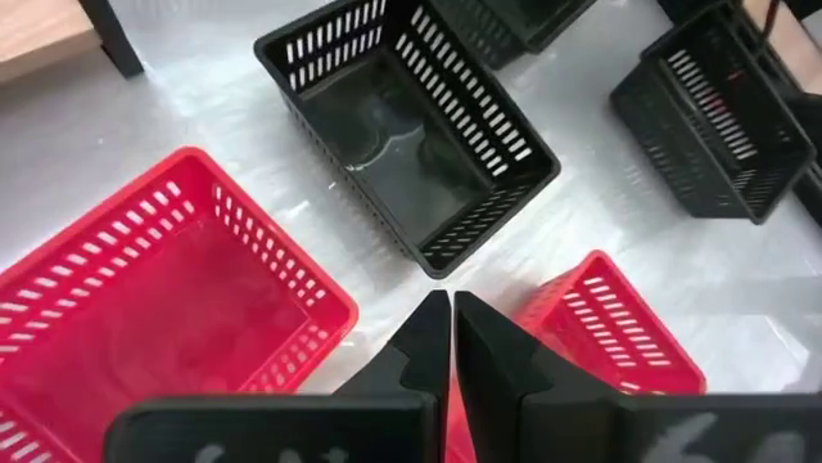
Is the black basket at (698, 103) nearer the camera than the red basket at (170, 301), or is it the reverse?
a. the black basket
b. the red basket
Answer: b
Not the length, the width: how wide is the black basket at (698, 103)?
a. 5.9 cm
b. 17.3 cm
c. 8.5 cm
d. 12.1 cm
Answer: d
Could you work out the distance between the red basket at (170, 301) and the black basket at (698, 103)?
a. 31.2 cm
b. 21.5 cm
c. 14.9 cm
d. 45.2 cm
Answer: d
